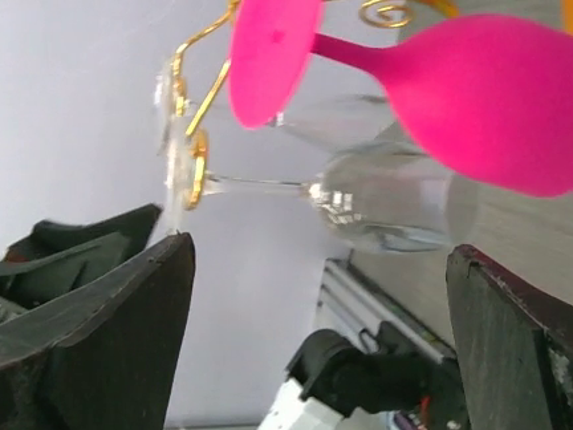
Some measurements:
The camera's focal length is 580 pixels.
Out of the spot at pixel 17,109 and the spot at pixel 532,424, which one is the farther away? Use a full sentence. Depth comparison of the spot at pixel 17,109 and the spot at pixel 532,424: the farther is the spot at pixel 17,109.
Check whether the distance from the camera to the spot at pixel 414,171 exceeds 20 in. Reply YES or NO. NO.
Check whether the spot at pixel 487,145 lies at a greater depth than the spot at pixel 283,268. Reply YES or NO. NO.
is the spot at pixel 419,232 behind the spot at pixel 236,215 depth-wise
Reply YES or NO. NO.
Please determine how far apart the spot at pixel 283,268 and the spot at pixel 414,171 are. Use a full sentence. The vector from the spot at pixel 283,268 to the spot at pixel 414,171 has a length of 23.9 in.
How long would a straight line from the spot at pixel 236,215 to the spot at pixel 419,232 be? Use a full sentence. The spot at pixel 419,232 lies at a distance from the spot at pixel 236,215 of about 22.1 in.
